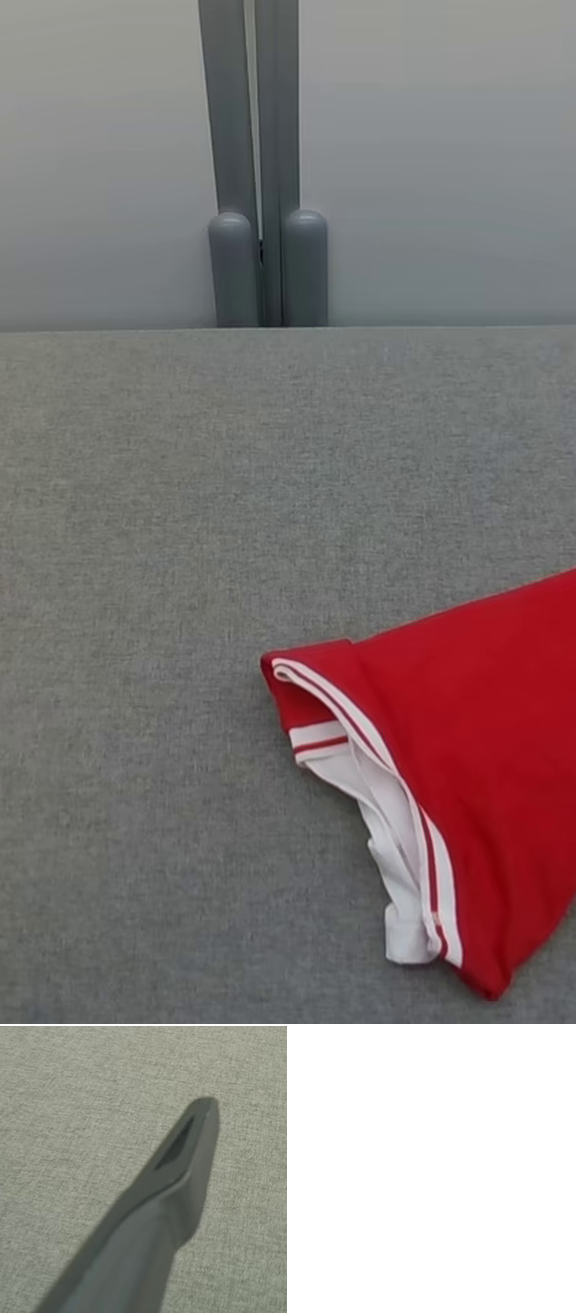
between point (12, 1140) and point (152, 1179) which is further from camera
Use a full sentence. Answer: Between point (12, 1140) and point (152, 1179), the greater distance from the camera belongs to point (12, 1140).
How far back from the lens is point (72, 1179) in cm? Use a full sentence. Answer: The range from the camera to point (72, 1179) is 22.1 cm.
Does the camera see point (6, 1225) at a greater distance than point (151, 1269)? Reply YES or NO. Answer: YES.
How far is point (151, 1210) from where the picture was taken in cm? Use a full sentence. Answer: The estimated depth of point (151, 1210) from the camera is 7.9 cm.
